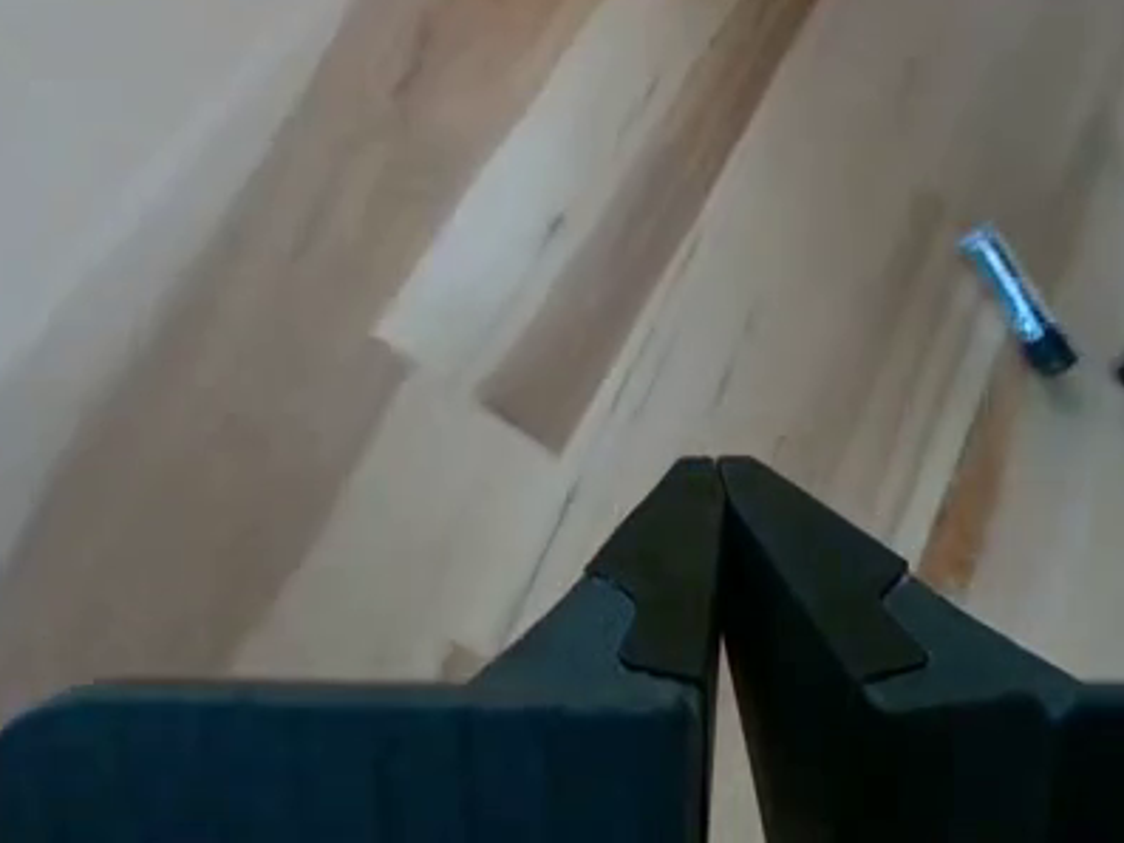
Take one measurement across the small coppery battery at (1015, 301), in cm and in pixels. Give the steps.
True size ≈ 4.4 cm
Edges: (971, 232), (1061, 372)
Size in pixels = √((1061 − 971)² + (372 − 232)²) = 166 px
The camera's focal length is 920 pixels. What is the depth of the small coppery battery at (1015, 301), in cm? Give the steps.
Depth = focal length × true size / size in pixels = 920 × 4.4 / 166 = 24.4 cm
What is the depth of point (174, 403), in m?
0.16
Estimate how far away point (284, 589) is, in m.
0.16
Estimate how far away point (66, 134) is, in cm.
15.8
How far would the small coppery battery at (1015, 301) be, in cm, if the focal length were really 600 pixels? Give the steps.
Depth = focal length × true size / size in pixels = 600 × 4.4 / 166 = 15.9 cm
